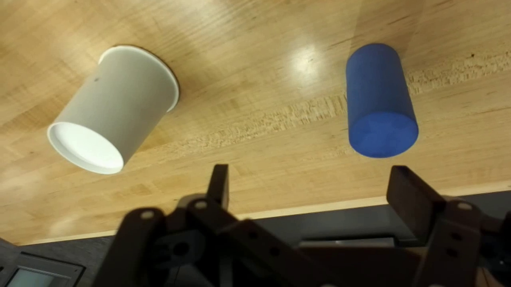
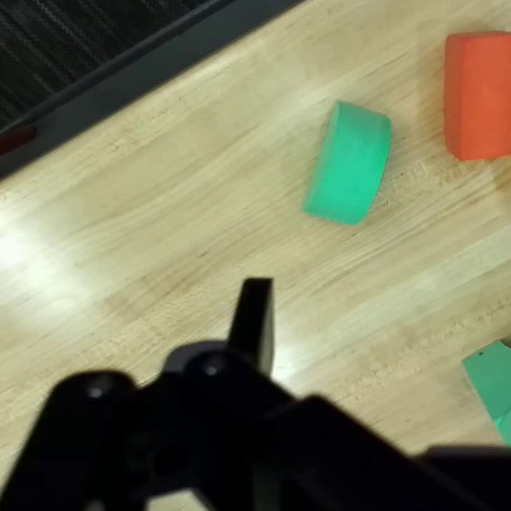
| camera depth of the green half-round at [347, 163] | 0.393 meters. |
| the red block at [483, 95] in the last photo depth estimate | 0.384 meters. |
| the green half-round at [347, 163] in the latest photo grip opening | 0.042 meters. |
